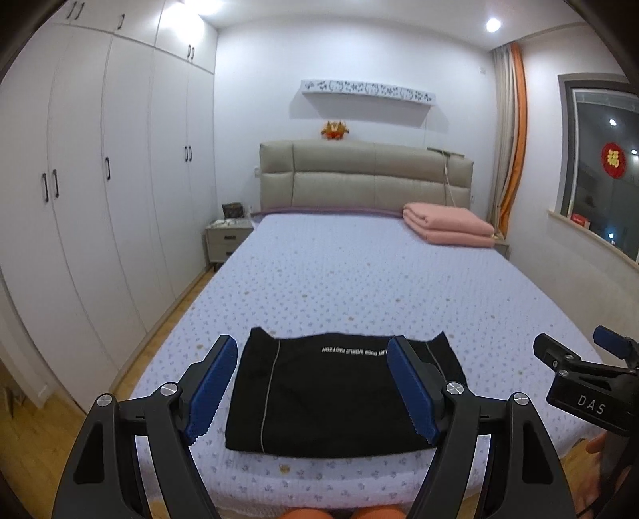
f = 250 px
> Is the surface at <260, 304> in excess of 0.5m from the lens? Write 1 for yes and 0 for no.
1
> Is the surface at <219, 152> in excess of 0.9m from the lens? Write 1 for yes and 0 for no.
1
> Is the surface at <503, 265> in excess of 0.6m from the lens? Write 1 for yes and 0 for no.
1
